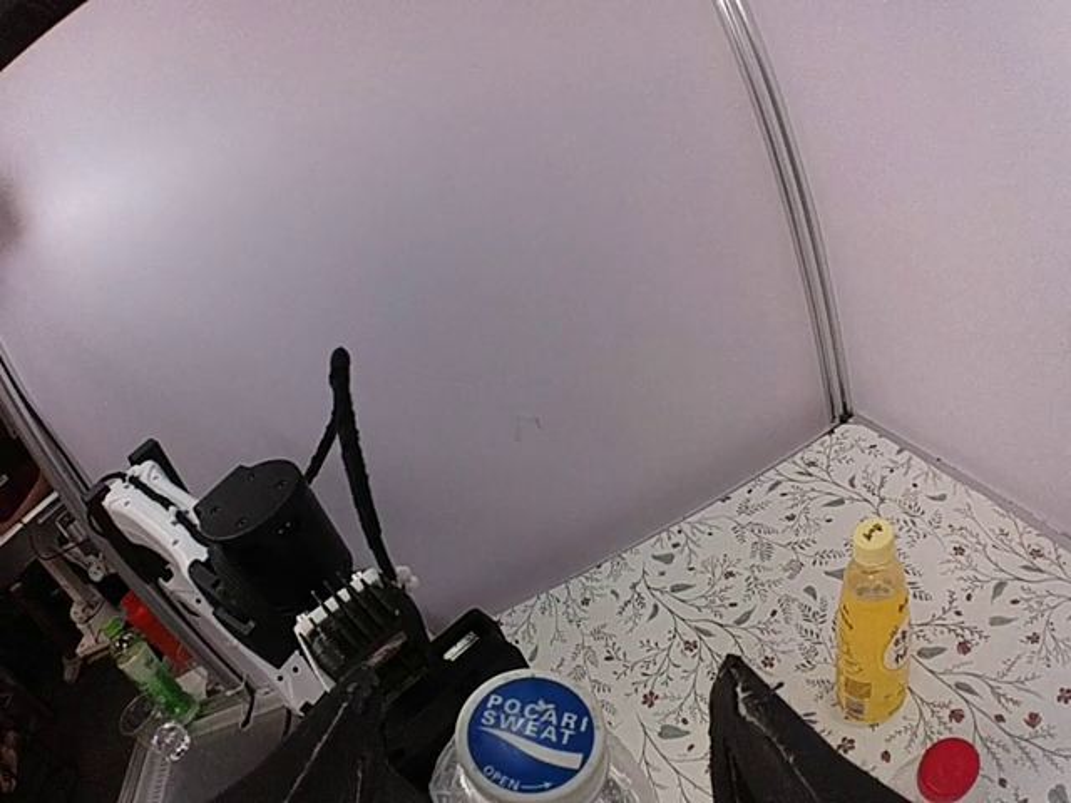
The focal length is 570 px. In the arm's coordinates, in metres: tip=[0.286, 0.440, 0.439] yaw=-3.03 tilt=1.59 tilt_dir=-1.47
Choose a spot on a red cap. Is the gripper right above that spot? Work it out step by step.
Red cap: at (949, 767)
Where the gripper would land: (563, 715)
Offset right in the image ≈ 0.121 m
Offset up in the image ≈ 0.029 m (measured in the arm's xy plane; from this camera angle, the point appears below the landing spot)
Image right, in the arm's axes = (cos(yaw), sin(yaw)) = (cos(-3.03), sin(-3.03)) = (-0.994, -0.111)
Image up, in the arm's axes = (-sin(yaw), cos(yaw)) = (0.111, -0.994)
Move = offset right × image right + offset up × image up = 0.121 × (-0.994, -0.111) + 0.029 × (0.111, -0.994) = (-0.117, -0.042) m
New position = tip + move = (0.286, 0.440) + (-0.117, -0.042) = (0.169, 0.398) m
Distance to move = √((-0.117)² + (-0.042)²) = 0.124 m
Lined up (within 0.02 m)? 0.124 ≥ 0.02, so no
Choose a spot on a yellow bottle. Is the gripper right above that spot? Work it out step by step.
Yellow bottle: at (874, 623)
Where the gripper would land: (563, 715)
Offset right in the image ≈ 0.146 m
Offset up in the image ≈ 0.177 m
Image right, in the arm's axes = (cos(yaw), sin(yaw)) = (cos(-3.03), sin(-3.03)) = (-0.994, -0.111)
Image up, in the arm's axes = (-sin(yaw), cos(yaw)) = (0.111, -0.994)
Move = offset right × image right + offset up × image up = 0.146 × (-0.994, -0.111) + 0.177 × (0.111, -0.994) = (-0.125, -0.192) m
New position = tip + move = (0.286, 0.440) + (-0.125, -0.192) = (0.161, 0.248) m
Distance to move = √((-0.125)² + (-0.192)²) = 0.229 m
Lined up (within 0.02 m)? 0.229 ≥ 0.02, so no
